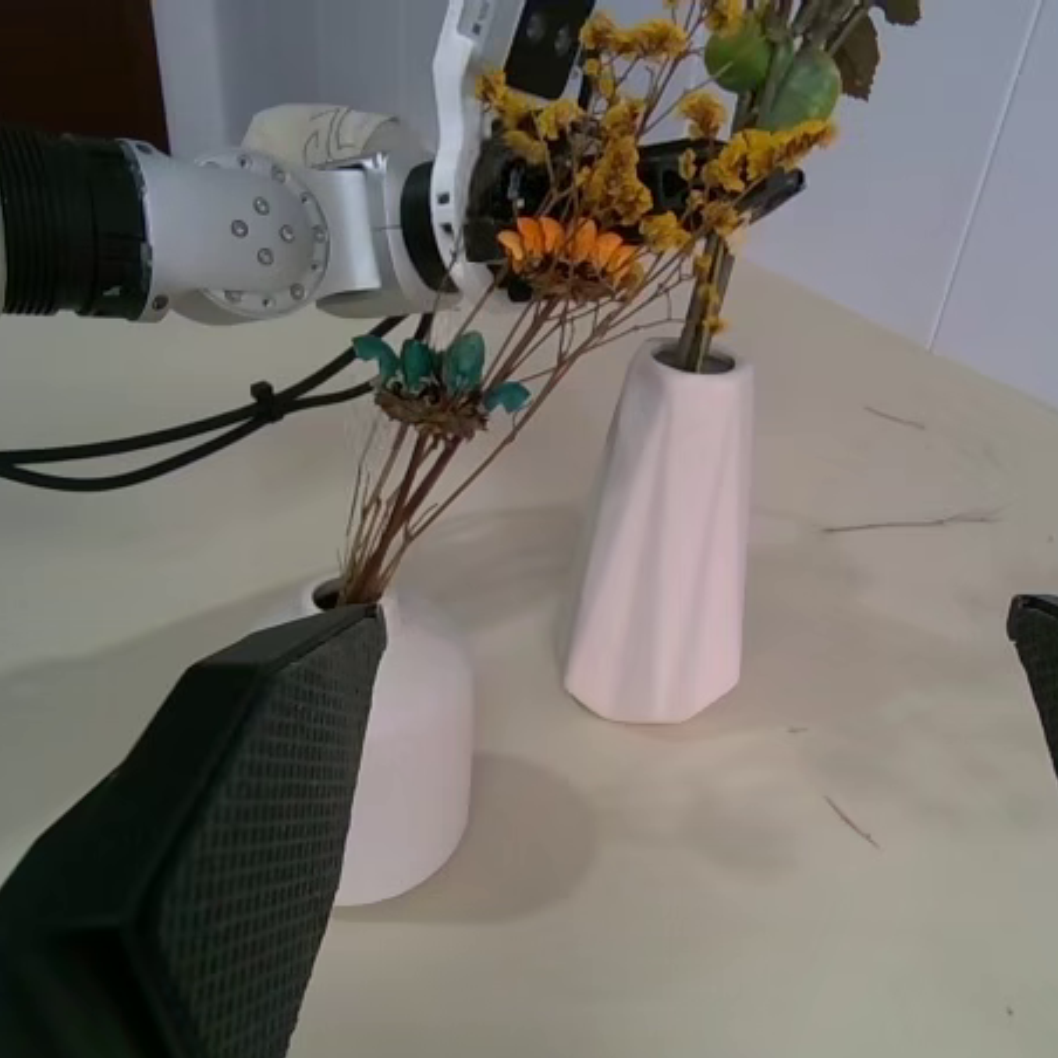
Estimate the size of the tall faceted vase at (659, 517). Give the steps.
Physical span: about 14.8 cm
Endpoints: (648, 721), (670, 340)
Span in pixels = sqrt((670 - 648)^2 + (721 - 340)^2) = 382 px
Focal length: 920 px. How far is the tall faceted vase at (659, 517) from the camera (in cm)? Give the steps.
Depth = focal length * physical span / span in pixels = 920 * 14.8 / 382 = 35.6 cm
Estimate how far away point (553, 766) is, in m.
0.348
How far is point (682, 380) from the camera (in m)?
0.312
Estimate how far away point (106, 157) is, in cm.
27.4
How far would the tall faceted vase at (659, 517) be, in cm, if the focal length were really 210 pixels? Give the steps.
Depth = focal length * physical span / span in pixels = 210 * 14.8 / 382 = 8.1 cm
